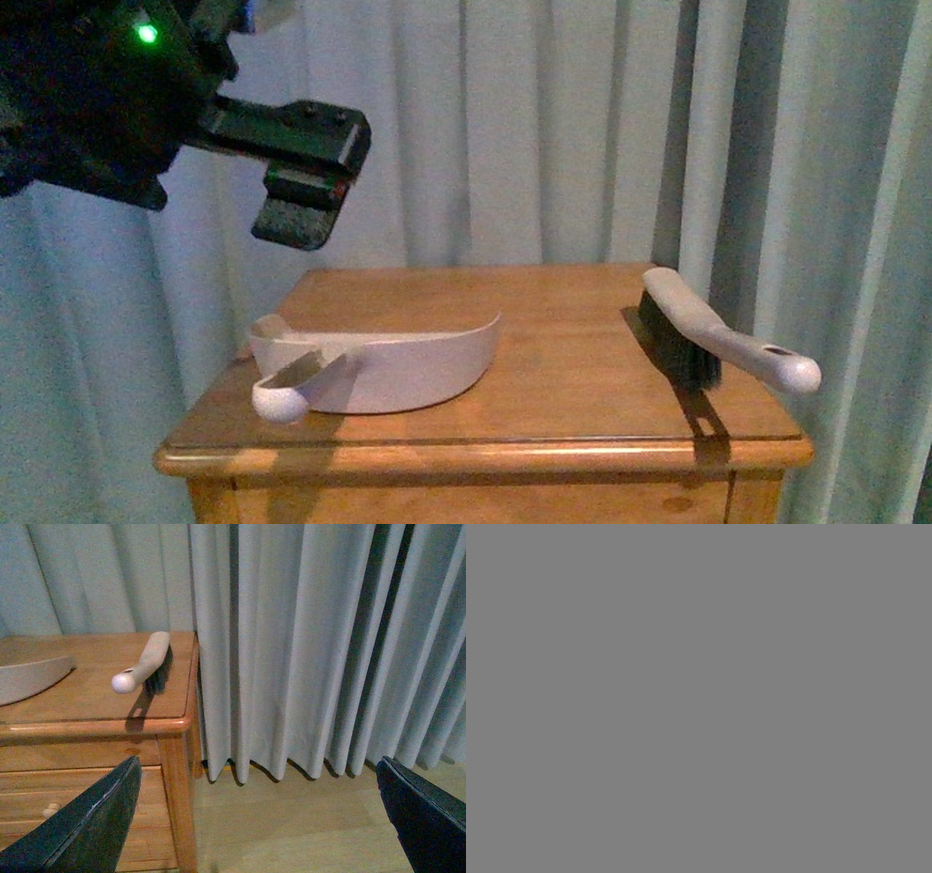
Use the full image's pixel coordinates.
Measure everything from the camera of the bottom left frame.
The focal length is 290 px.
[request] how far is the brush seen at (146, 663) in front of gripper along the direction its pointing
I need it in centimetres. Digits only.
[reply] 30
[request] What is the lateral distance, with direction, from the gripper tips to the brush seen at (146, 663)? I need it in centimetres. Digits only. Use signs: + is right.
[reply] -13
